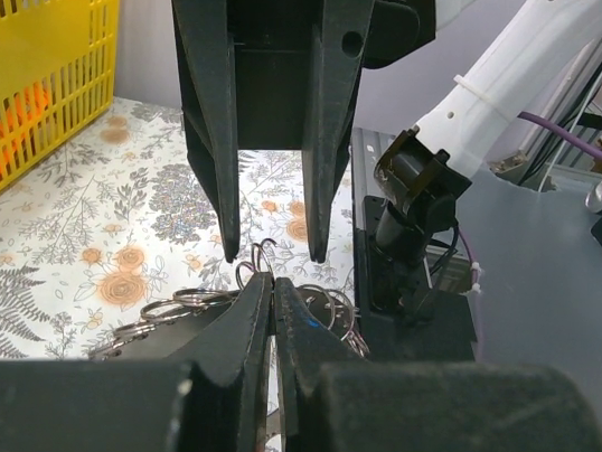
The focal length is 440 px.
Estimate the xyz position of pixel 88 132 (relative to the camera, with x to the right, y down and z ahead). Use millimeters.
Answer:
(-299, -132, 601)

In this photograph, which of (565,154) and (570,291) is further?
(565,154)

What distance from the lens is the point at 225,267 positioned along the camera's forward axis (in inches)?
18.45

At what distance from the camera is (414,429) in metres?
0.03

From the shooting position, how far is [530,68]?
1.274 ft

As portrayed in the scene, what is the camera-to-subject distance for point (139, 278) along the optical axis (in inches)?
17.07

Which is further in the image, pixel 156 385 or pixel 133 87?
pixel 133 87

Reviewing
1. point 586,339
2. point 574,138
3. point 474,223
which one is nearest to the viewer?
point 574,138

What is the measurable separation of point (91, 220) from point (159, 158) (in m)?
0.15

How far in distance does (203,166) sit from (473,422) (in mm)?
183

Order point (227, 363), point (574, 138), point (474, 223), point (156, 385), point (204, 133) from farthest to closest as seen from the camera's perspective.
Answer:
point (474, 223), point (574, 138), point (204, 133), point (227, 363), point (156, 385)

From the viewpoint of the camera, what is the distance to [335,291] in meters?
0.47

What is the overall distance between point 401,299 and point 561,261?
27.8 cm

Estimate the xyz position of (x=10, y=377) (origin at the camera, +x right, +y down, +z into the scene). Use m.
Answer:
(-0.022, 0.011, 0.032)

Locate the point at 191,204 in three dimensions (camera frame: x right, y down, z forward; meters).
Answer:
(-0.135, -0.027, 0.535)

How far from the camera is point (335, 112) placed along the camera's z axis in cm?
16.2

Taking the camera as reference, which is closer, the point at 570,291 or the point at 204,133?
the point at 204,133

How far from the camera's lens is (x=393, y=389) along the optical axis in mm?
33

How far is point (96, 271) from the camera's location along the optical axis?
1.405 ft

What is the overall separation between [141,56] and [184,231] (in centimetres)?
35.3

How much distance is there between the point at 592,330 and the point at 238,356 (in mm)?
569

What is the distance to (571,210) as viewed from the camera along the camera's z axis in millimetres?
709

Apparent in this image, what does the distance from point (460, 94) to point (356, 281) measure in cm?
22.0
